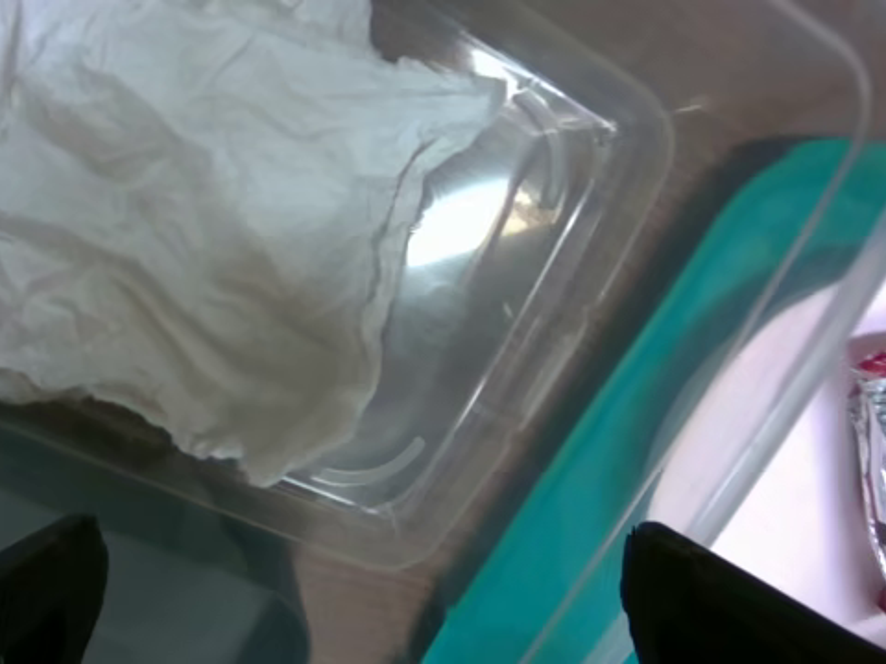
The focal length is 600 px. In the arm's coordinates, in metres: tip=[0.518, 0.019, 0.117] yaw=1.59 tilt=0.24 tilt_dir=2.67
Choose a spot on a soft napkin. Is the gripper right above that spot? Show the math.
Soft napkin: at (174, 148)
Where the gripper would land: (329, 365)
Gap right in the picture ≈ -0.043 m
Gap up in the picture ≈ 0.065 m
Picture right, in the arm's axes = (cos(yaw), sin(yaw)) = (cos(1.59), sin(1.59)) = (-0.019, 1.000)
Picture up, in the arm's axes = (-sin(yaw), cos(yaw)) = (-1.000, -0.019)
Move = gap right × picture right + gap up × picture up = -0.043 × (-0.019, 1.000) + 0.065 × (-1.000, -0.019) = (-0.064, -0.044) m
Goal = tip + move = (0.518, 0.019) + (-0.064, -0.044) = (0.454, -0.025) m
Length of the move = √((-0.064)² + (-0.044)²) = 0.078 m
Lined up (within 0.02 m)? 0.078 ≥ 0.02, so no
